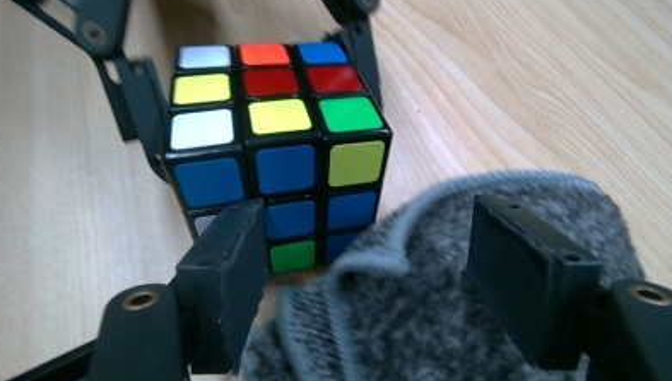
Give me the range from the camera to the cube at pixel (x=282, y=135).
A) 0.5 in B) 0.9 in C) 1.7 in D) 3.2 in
D
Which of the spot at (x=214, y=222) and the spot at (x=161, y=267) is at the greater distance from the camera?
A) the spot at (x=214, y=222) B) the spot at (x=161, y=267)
B
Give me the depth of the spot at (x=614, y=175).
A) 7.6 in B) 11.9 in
A
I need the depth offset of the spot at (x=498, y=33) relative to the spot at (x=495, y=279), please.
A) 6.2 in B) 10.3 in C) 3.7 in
A
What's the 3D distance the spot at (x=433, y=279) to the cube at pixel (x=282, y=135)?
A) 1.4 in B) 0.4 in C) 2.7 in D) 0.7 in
C
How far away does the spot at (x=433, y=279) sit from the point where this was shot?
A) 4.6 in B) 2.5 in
A
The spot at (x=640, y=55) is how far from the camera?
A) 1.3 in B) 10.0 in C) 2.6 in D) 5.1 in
B
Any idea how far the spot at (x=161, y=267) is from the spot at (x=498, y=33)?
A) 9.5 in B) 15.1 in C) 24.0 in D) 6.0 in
A
